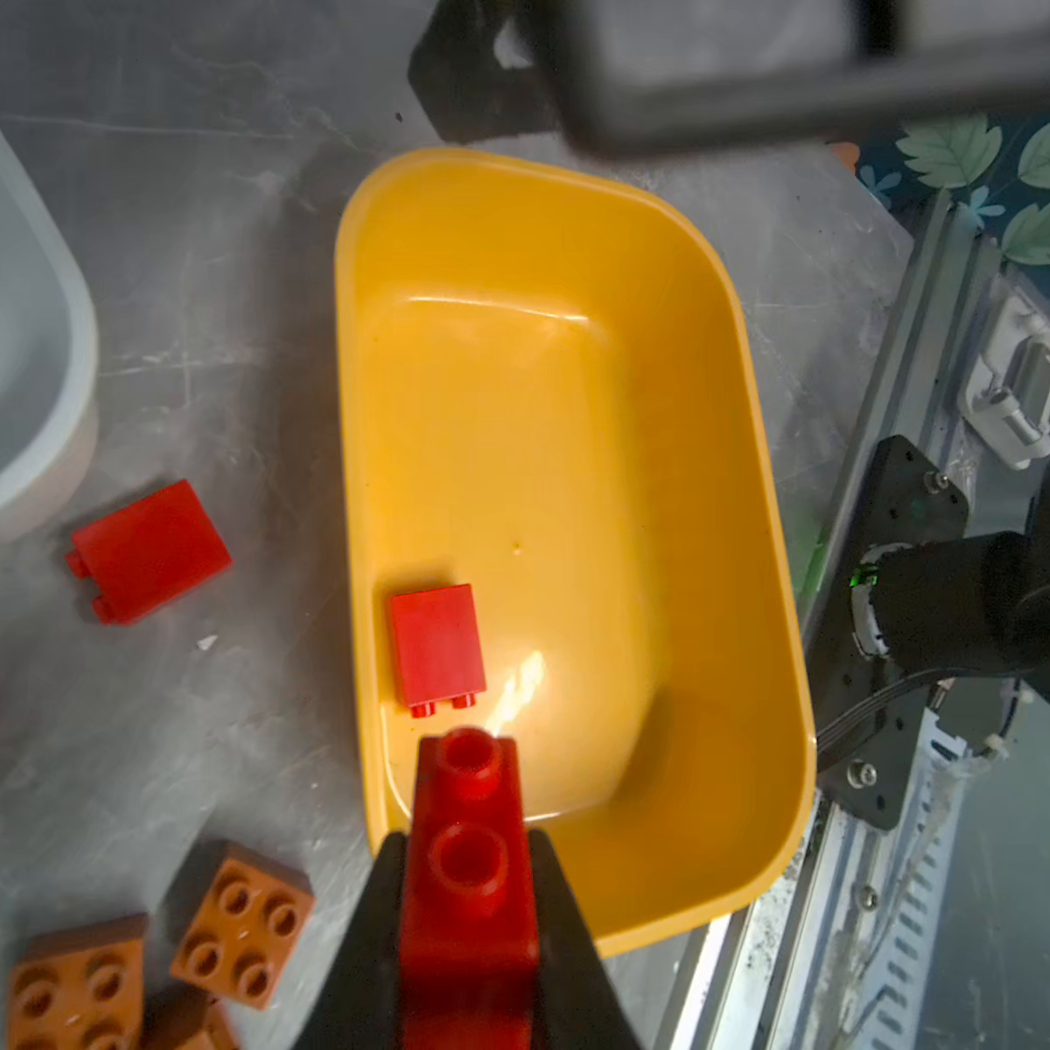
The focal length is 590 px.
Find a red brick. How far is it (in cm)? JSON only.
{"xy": [466, 799], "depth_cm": 7.5}
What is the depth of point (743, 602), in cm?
23.6
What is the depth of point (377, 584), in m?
0.229
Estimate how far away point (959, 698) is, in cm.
28.9
